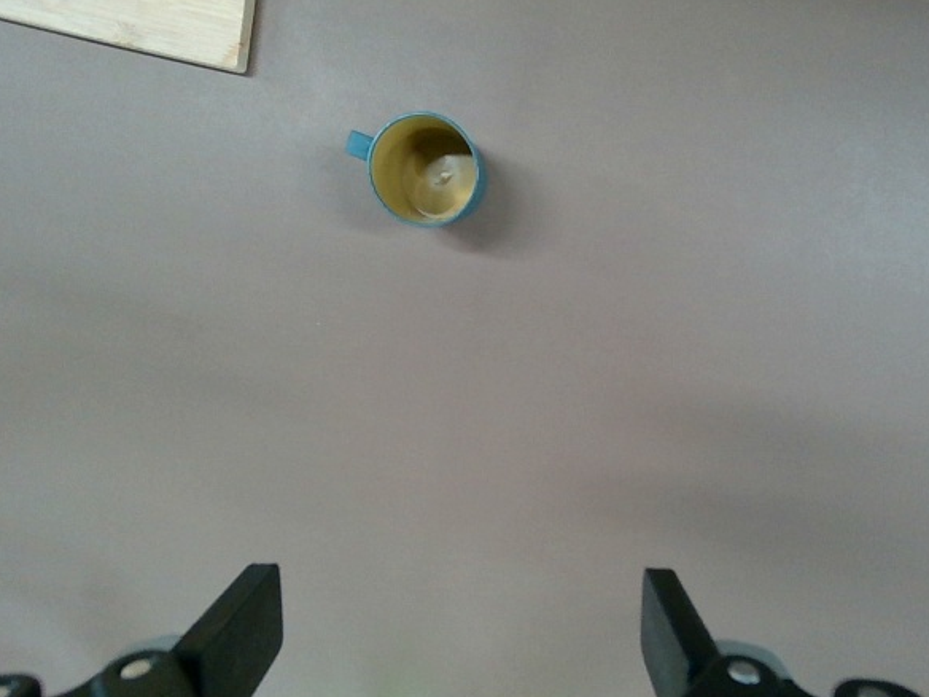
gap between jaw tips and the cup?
0.440 m.
